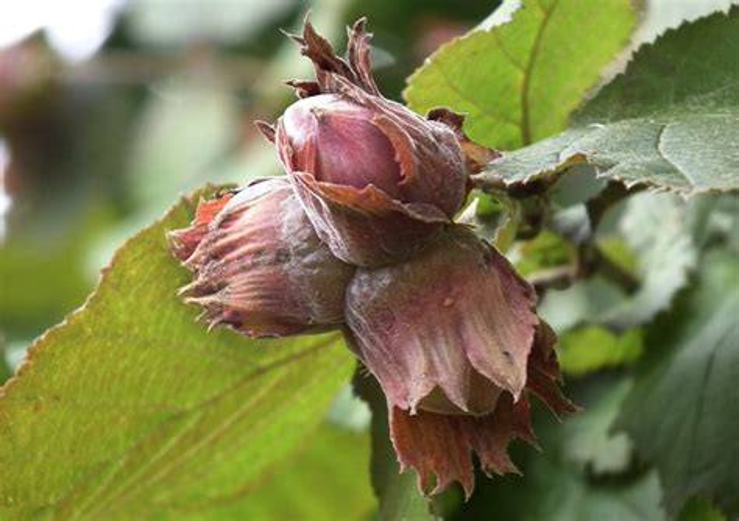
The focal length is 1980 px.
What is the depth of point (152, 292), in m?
0.286
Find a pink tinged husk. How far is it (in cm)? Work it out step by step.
Pixel: (365, 158)
Endpoints: (297, 36), (418, 248)
Size in pixels = √((418 - 297)² + (248 - 36)²) = 244 px
Physical size ≈ 3.0 cm
Depth = focal length × physical size / size in pixels = 1980 × 3.0 / 244 = 24.3 cm
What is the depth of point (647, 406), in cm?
31.0
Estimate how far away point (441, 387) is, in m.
0.243
